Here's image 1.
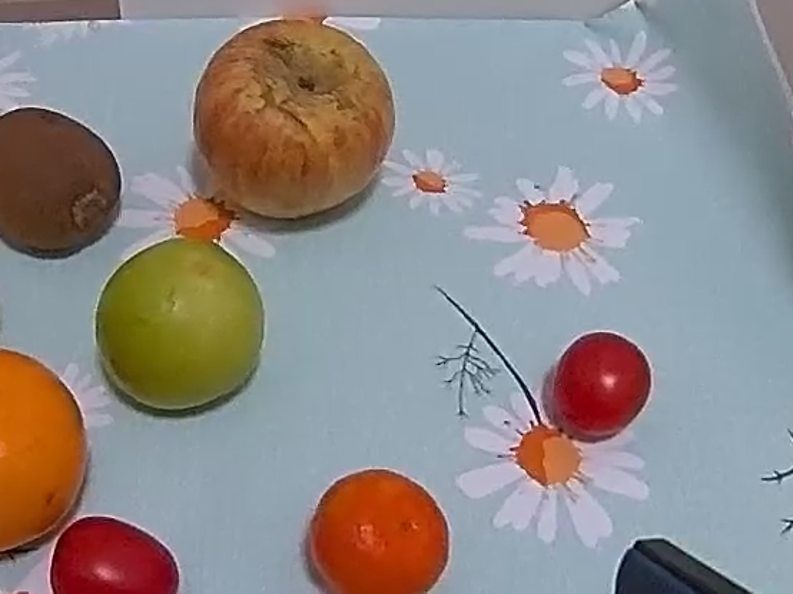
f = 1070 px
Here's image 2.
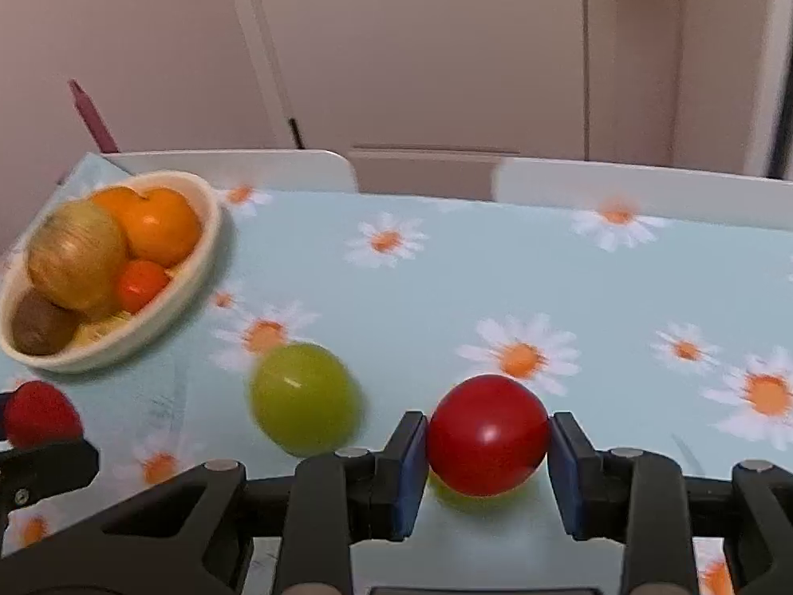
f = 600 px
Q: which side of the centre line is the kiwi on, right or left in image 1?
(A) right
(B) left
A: B
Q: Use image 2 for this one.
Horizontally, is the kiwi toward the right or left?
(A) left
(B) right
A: A
